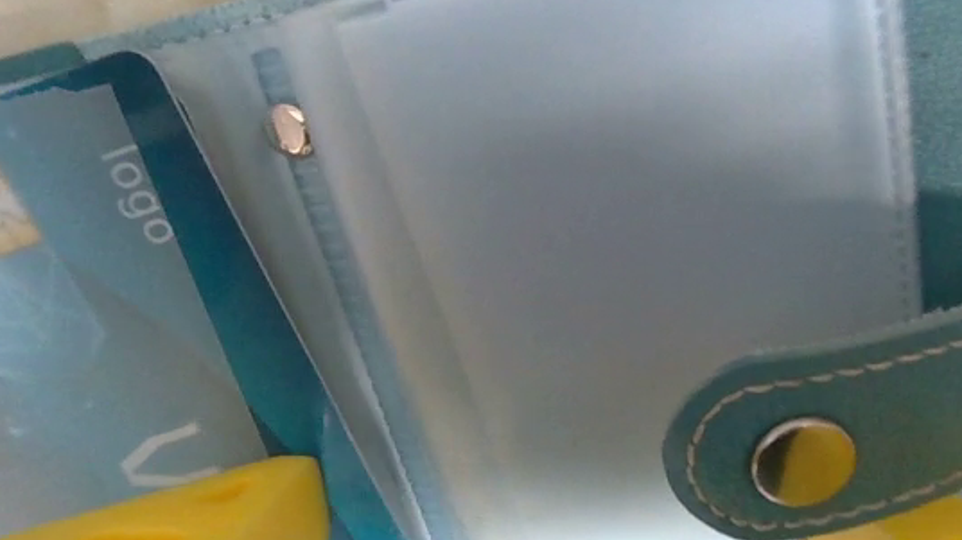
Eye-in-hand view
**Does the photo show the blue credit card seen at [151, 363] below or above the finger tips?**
above

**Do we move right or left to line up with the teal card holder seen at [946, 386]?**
right

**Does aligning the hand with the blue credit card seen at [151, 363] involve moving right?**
nope

